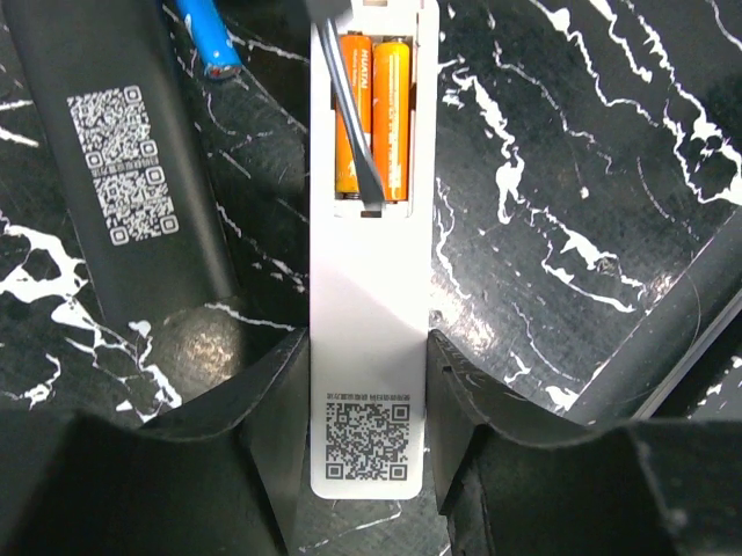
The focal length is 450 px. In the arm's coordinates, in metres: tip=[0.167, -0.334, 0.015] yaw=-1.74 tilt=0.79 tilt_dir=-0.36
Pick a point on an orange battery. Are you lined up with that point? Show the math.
Orange battery: pixel (390, 55)
Going straight down, the gripper lands at: (366, 340)
Gap right in the picture ≈ 0.002 m
Gap up in the picture ≈ 0.084 m
Picture right, in the arm's axes = (cos(yaw), sin(yaw)) = (cos(-1.74), sin(-1.74)) = (-0.168, -0.986)
Picture up, in the arm's axes = (-sin(yaw), cos(yaw)) = (0.986, -0.168)
Move = gap right × picture right + gap up × picture up = 0.002 × (-0.168, -0.986) + 0.084 × (0.986, -0.168) = (0.082, -0.016) m
New position = tip + move = (0.167, -0.334) + (0.082, -0.016) = (0.249, -0.350) m
Length of the move = √(0.082² + (-0.016)²) = 0.084 m
Lined up (within 0.02 m)? 0.084 ≥ 0.02, so no
